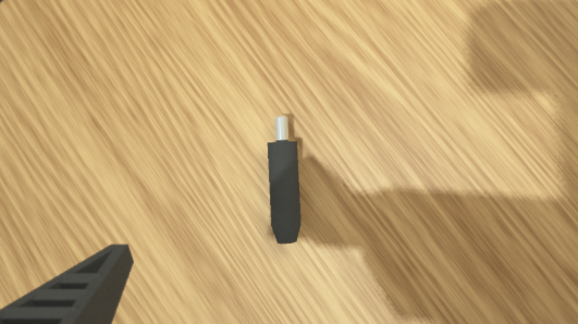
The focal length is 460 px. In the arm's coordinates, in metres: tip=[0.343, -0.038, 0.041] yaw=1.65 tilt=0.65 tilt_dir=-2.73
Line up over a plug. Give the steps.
Plug: pixel (284, 184)
Going straight down, the gripper lands at: (410, 206)
Offset right in the picture ≈ -0.049 m
Offset up in the picture ≈ 0.008 m
Picture right, in the arm's axes = (cos(yaw), sin(yaw)) = (cos(1.65), sin(1.65)) = (-0.079, 0.997)
Picture up, in the arm's axes = (-sin(yaw), cos(yaw)) = (-0.997, -0.079)
Move = offset right × picture right + offset up × picture up = -0.049 × (-0.079, 0.997) + 0.008 × (-0.997, -0.079) = (-0.004, -0.049) m
Target = tip + move = (0.343, -0.038) + (-0.004, -0.049) = (0.339, -0.087) m
Length of the move = √((-0.004)² + (-0.049)²) = 0.049 m
Lined up before moving (within 0.02 m)? 0.049 ≥ 0.02, so no
